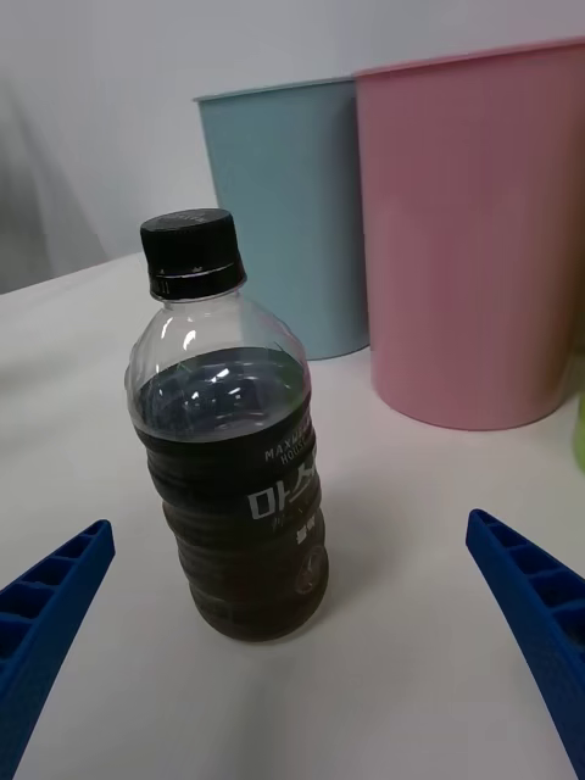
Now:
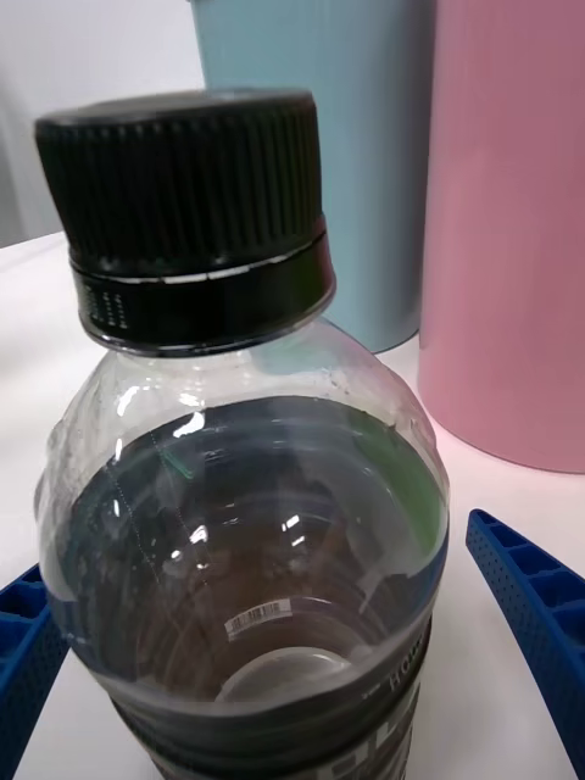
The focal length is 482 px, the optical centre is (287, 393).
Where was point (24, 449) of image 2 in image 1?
[73, 428]
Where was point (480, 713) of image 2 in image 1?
[384, 567]
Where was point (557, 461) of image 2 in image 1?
[464, 422]
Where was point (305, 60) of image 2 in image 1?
[276, 145]
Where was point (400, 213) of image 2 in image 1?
[353, 248]
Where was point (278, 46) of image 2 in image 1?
[258, 136]
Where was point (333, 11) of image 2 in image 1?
[294, 114]
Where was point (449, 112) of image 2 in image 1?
[368, 182]
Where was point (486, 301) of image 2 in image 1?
[402, 307]
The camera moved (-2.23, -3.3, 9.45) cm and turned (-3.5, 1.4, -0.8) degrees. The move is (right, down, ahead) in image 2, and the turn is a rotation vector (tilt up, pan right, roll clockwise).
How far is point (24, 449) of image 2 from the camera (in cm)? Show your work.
Match in image 1: (73, 428)
Lens distortion: small
Without the rotation = (73, 428) rotated by (3.5, -1.4, 0.8) degrees = (59, 396)
Parallax in y = 396 - 449 = -53 px
Pixels from centre = 396 - 393 = 3 px
Depth = (focal length * move down - pixels from centre * move ahead) / parallax = (482 * (-3.3) - 3 * 9.45) / (-53) = (-1590.6 - 28.35) / (-53) = -1618.95 / (-53) = 30.5 cm
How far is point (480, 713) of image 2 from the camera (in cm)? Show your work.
Match in image 1: (384, 567)
Lens distortion: too large to triangulate
Estimated depth ~ 16.1 cm
